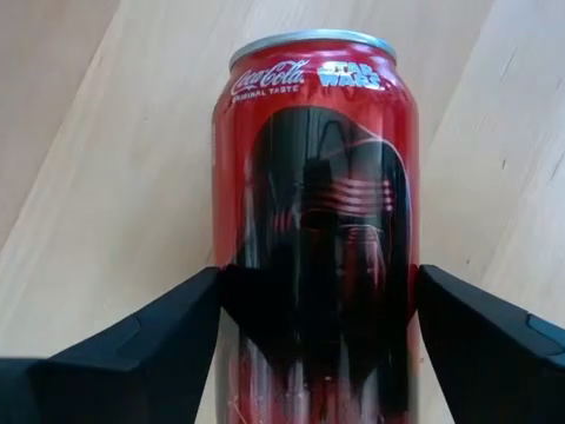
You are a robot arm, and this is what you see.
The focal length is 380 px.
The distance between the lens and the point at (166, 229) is 0.147 meters.
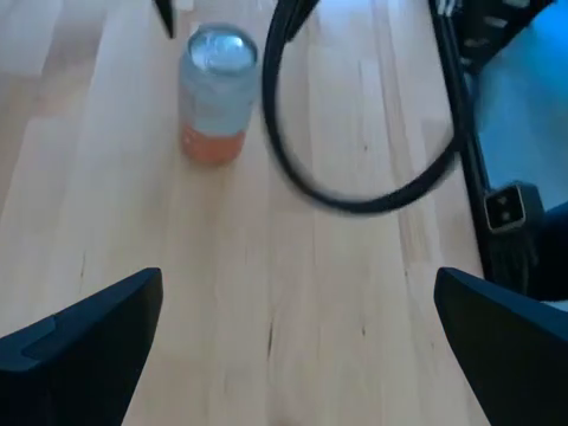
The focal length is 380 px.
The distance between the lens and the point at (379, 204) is 0.413 meters.
